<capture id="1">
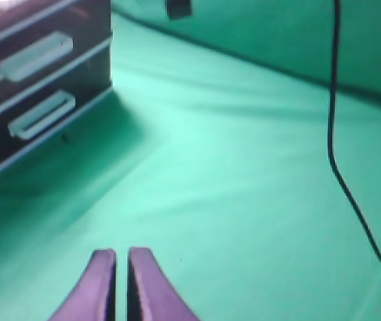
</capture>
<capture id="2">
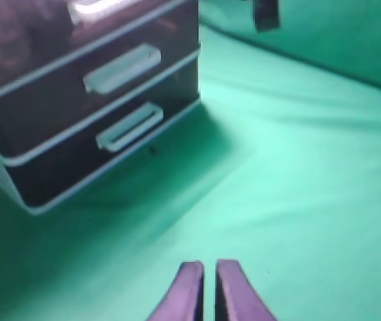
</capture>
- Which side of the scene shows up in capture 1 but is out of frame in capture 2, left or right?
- right
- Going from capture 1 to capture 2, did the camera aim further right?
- no
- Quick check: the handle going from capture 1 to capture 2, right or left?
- right
